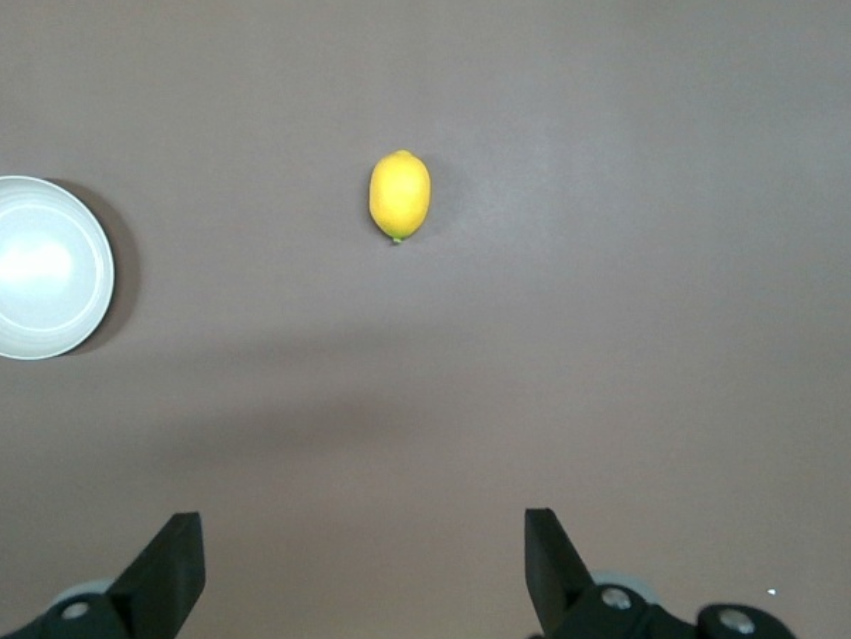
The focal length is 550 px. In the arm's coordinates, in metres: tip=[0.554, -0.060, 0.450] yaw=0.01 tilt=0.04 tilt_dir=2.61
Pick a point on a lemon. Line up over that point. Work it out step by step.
Lemon: at (400, 182)
Where the gripper would land: (400, 331)
Offset right in the image ≈ 0.003 m
Offset up in the image ≈ 0.156 m
Image right, in the arm's axes = (cos(yaw), sin(yaw)) = (cos(0.01), sin(0.01)) = (1.000, 0.010)
Image up, in the arm's axes = (-sin(yaw), cos(yaw)) = (-0.010, 1.000)
Move = offset right × image right + offset up × image up = 0.003 × (1.000, 0.010) + 0.156 × (-0.010, 1.000) = (0.001, 0.156) m
Goal = tip + move = (0.554, -0.060) + (0.001, 0.156) = (0.555, 0.096) m
Length of the move = √(0.001² + 0.156²) = 0.156 m
Lined up already (within 0.02 m)? 0.156 ≥ 0.02, so no
